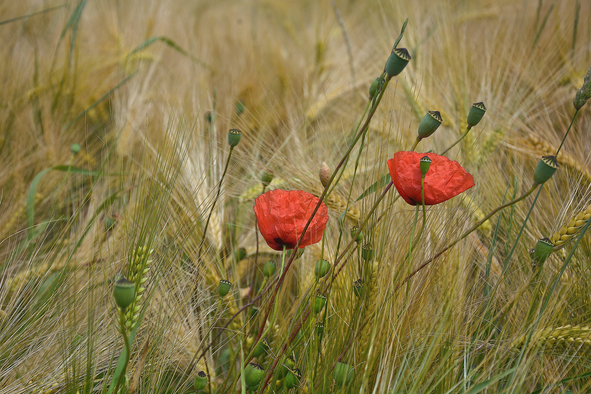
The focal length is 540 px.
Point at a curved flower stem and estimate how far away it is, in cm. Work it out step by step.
Location: (467, 232)
Edges: (394, 288), (536, 183)
Apparent span = √((536 - 394)² + (288 - 183)²) = 177 px
Physical span ≈ 12.5 cm
Distance = focal length · physical span / apparent span = 540 · 12.5 / 177 = 38.1 cm
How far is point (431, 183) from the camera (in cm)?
38.8
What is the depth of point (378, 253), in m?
0.426
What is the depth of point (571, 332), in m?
0.419
